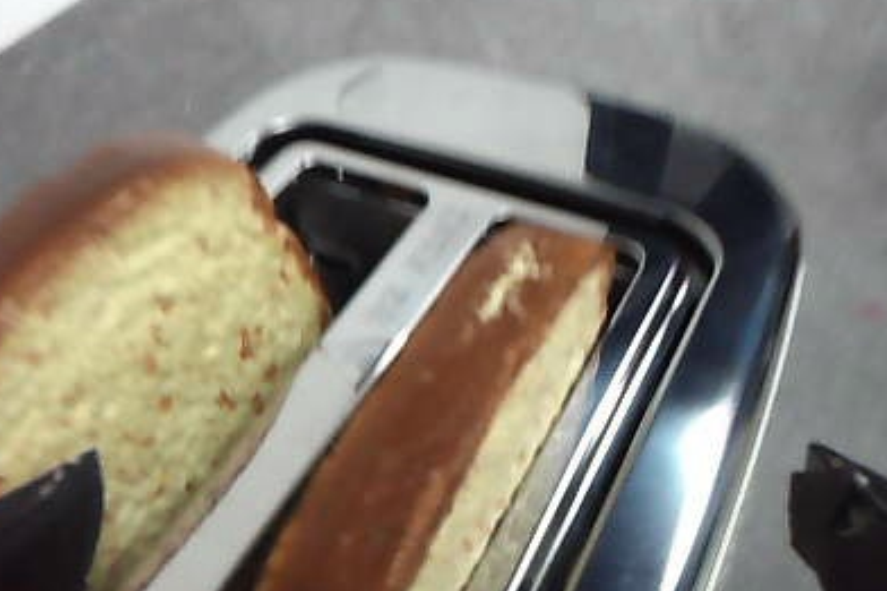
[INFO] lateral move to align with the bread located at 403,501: left by 0.007 metres
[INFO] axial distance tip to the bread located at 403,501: 0.005 metres
